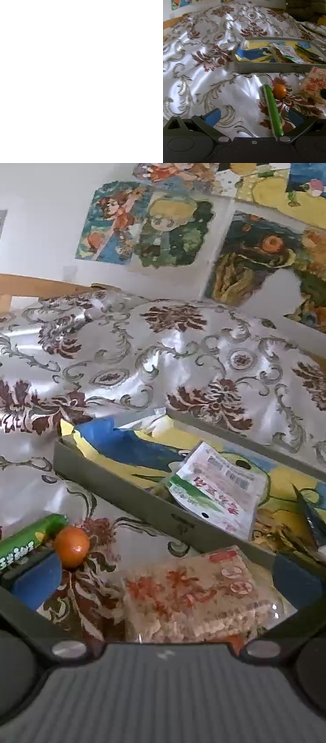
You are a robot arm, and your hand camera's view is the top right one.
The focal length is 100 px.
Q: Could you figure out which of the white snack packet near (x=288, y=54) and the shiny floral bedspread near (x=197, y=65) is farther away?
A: The white snack packet is deeper.
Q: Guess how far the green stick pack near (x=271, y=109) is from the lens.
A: About 7.5 inches from the camera.
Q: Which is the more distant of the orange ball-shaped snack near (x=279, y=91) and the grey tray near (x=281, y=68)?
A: The more distant is the grey tray.
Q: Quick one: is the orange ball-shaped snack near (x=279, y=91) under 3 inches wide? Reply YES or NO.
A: YES.
